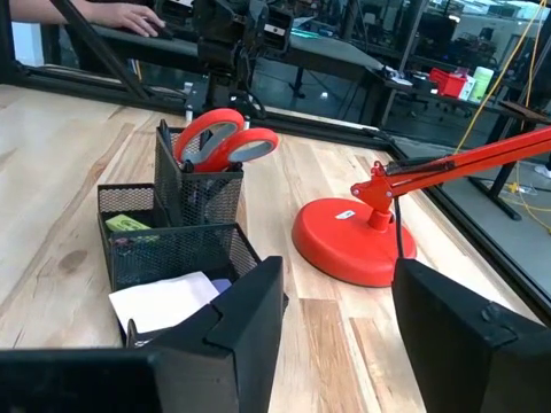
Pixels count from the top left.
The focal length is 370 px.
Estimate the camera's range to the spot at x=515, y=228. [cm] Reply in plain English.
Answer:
The spot at x=515, y=228 is at a depth of 294.6 cm.
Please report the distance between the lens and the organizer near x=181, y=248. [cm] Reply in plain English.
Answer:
The organizer near x=181, y=248 lies at roughly 32.0 cm from the camera.
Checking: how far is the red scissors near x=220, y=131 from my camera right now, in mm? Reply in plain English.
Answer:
The distance from the camera to the red scissors near x=220, y=131 is 293 mm.
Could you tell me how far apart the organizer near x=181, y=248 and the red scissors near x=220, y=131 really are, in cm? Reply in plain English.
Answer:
As the crow flies, the organizer near x=181, y=248 to the red scissors near x=220, y=131 is 10.4 cm.
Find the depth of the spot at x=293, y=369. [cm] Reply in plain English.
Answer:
In this image, the depth of the spot at x=293, y=369 is roughly 27.8 cm.
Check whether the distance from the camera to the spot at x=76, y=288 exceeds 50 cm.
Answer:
Nope
